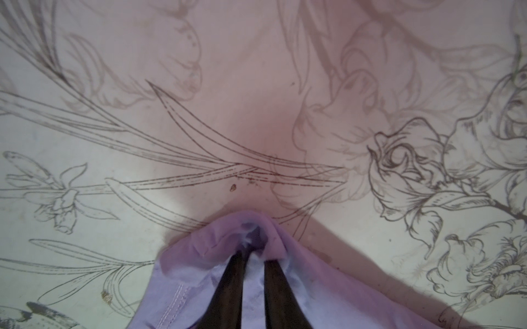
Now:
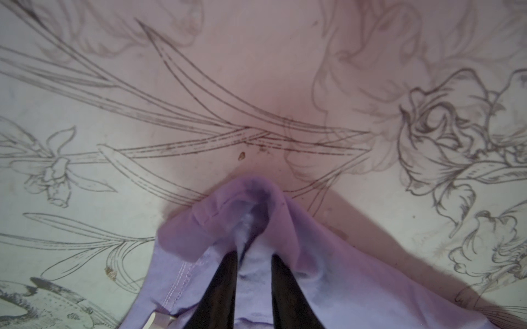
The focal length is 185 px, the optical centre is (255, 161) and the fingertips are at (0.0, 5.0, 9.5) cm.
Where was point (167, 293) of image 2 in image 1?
[162, 316]
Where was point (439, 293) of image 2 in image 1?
[421, 313]
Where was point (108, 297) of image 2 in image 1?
[101, 321]
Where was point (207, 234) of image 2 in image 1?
[206, 261]
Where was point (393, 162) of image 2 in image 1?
[366, 192]
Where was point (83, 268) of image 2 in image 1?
[80, 292]
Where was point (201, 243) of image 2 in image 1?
[199, 267]
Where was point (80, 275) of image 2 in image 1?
[76, 300]
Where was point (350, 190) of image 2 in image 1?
[330, 217]
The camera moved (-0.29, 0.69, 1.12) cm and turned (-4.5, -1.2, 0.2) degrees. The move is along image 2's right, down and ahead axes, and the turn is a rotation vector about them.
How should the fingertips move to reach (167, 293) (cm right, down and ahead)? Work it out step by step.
In image 1: (162, 316)
Lens distortion: small
Corrected for the turn = (162, 316) rotated by (4.5, 1.2, -0.2) degrees = (173, 292)
Parallax in x = 173 − 167 = 6 px, too small to triangulate
Estimated depth ≈ 11.0 cm
Right of the camera ≈ -5.2 cm
Down from the camera ≈ 7.4 cm
Offset = (right, down, depth) − fingertips = (-5.2, 7.4, 11.0) − (0.0, 5.0, 9.5) = (-5.2, 2.4, 1.5) cm
Is that point where the fingertips would close? no
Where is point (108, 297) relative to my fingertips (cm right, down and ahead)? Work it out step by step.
In image 1: (101, 321)
Lens distortion: small
Corrected for the turn = (101, 321) rotated by (4.5, 1.2, -0.2) degrees = (117, 295)
Parallax in x = 117 − 108 = 9 px, too small to triangulate
Estimated depth ≈ 11.4 cm
Right of the camera ≈ -9.1 cm
Down from the camera ≈ 7.9 cm
Offset = (right, down, depth) − fingertips = (-9.1, 7.9, 11.4) − (0.0, 5.0, 9.5) = (-9.1, 2.9, 1.9) cm
Is that point where the fingertips would close? no
